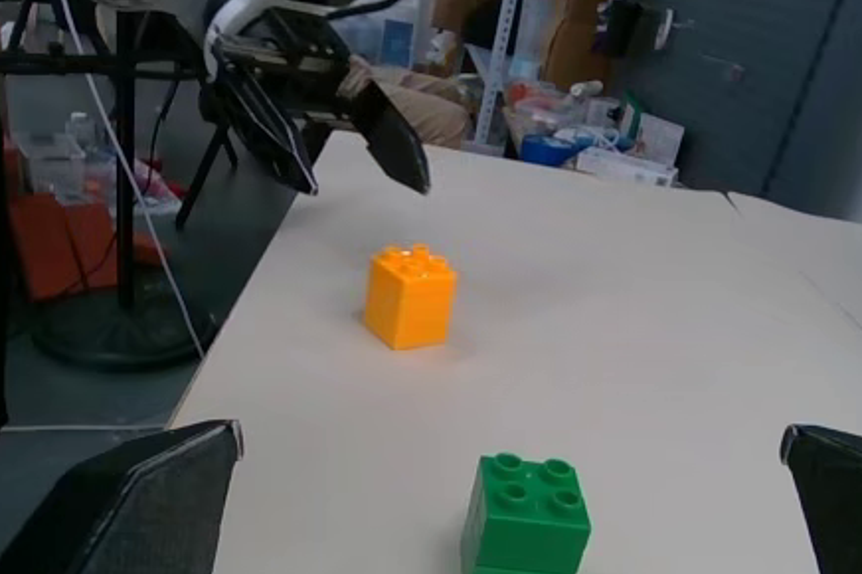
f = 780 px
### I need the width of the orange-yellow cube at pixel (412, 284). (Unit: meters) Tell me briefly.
Side to side, the width of the orange-yellow cube at pixel (412, 284) is about 0.040 meters.

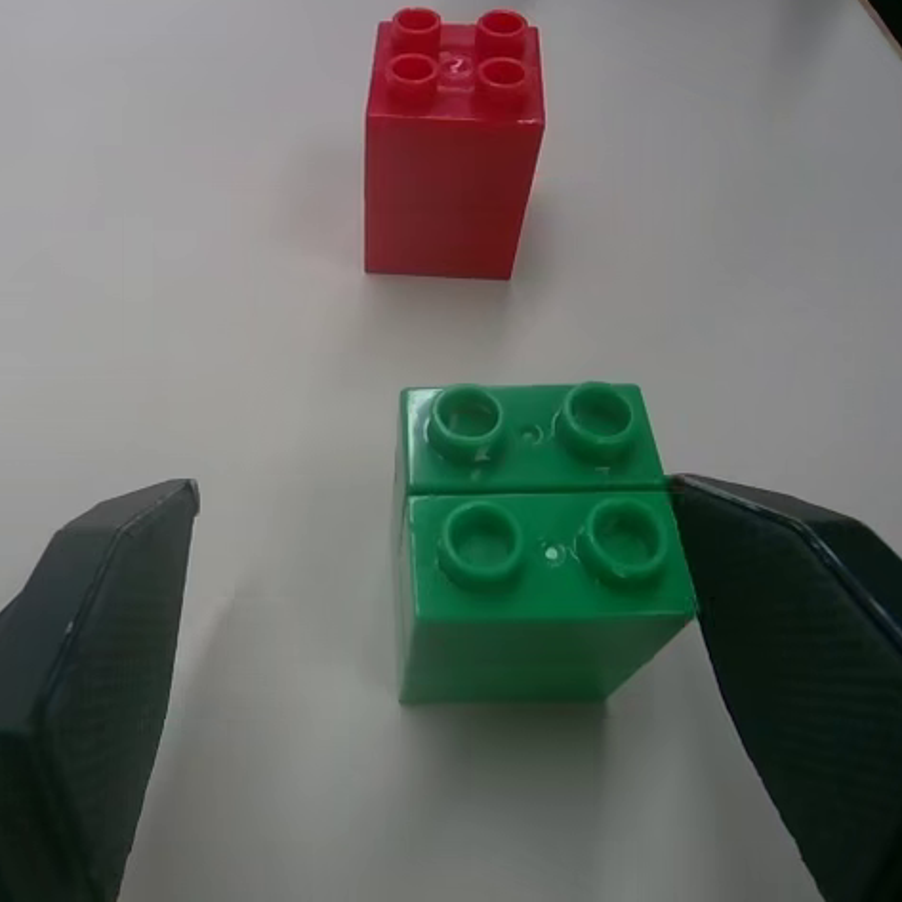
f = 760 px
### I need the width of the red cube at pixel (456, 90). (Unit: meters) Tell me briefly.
Side to side, the width of the red cube at pixel (456, 90) is about 0.031 meters.

